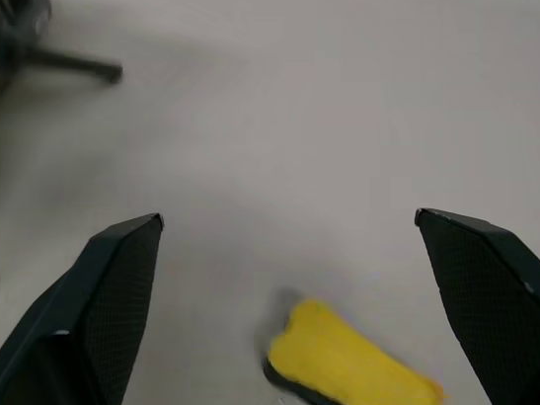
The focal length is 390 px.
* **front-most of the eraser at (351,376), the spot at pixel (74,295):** The spot at pixel (74,295)
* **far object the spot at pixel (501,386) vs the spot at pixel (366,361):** The spot at pixel (366,361)
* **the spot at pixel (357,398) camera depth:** 164 mm
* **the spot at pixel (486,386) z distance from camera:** 77 mm
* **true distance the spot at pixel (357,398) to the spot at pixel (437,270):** 93 mm
